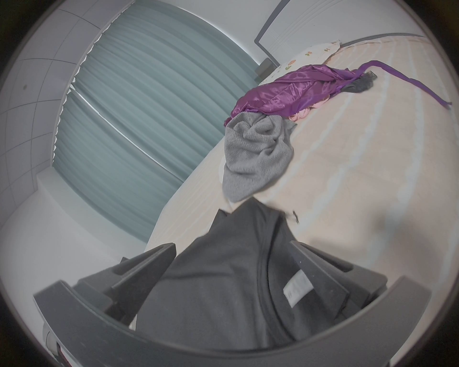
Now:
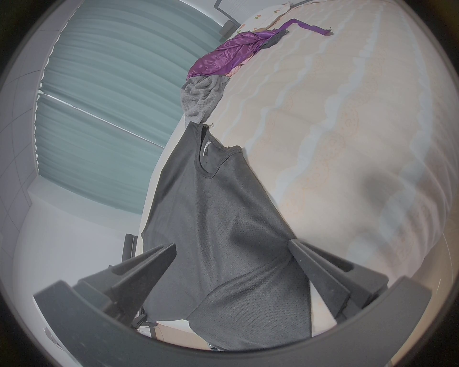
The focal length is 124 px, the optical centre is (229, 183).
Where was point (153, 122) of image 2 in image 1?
[176, 153]
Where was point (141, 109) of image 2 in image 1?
[166, 136]
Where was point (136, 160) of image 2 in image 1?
[151, 187]
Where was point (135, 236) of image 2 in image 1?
hidden
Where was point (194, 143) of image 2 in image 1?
[254, 245]
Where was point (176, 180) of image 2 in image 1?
[204, 284]
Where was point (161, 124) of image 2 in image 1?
[184, 157]
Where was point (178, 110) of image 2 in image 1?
[205, 145]
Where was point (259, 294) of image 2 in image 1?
out of view
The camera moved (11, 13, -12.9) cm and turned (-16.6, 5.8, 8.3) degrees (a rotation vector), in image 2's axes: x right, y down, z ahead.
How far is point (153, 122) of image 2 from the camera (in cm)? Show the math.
In image 1: (176, 153)
Lens distortion: too large to triangulate
Depth ≈ 131.8 cm
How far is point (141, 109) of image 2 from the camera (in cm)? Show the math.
In image 1: (166, 136)
Lens distortion: too large to triangulate
Depth ≈ 115.6 cm
